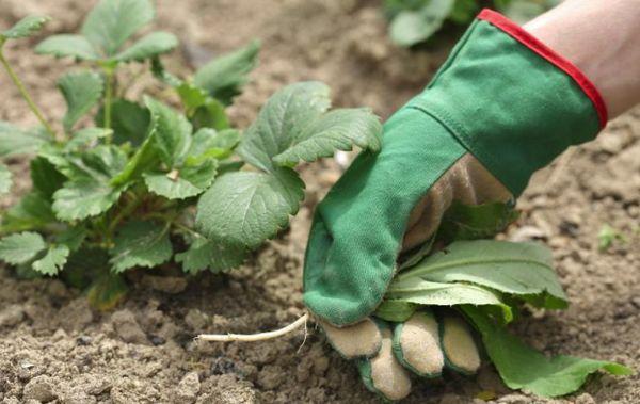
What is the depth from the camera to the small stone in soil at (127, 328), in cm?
168.5
